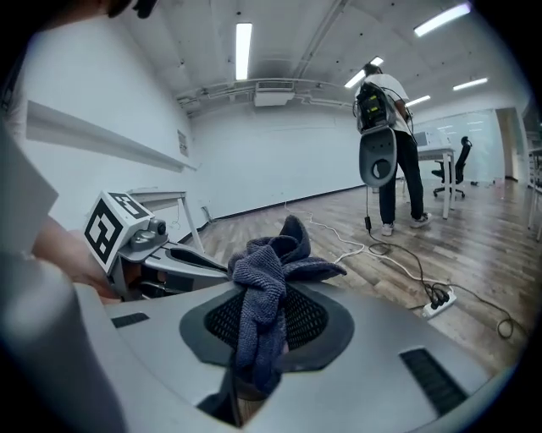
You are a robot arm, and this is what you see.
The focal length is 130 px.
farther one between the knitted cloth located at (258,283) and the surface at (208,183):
the surface at (208,183)
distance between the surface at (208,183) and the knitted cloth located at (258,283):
3.6 meters
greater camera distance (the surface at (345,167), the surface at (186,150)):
the surface at (345,167)
